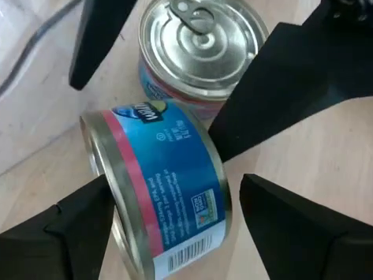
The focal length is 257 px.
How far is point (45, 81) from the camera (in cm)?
18.0
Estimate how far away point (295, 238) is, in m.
0.070
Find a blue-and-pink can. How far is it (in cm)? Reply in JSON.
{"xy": [159, 185], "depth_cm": 8.7}
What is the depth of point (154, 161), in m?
0.089
